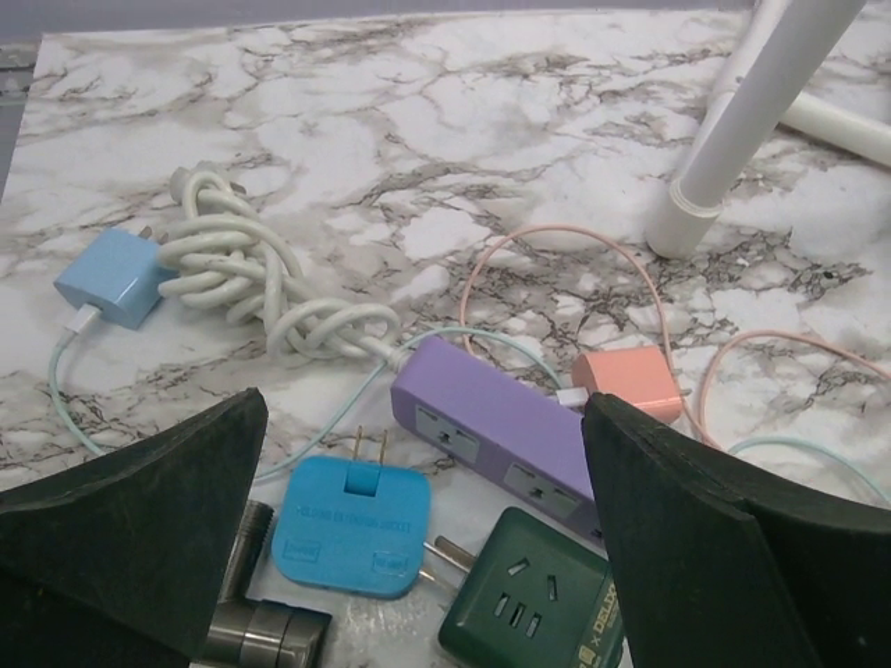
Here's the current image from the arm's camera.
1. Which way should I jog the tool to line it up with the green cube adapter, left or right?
right
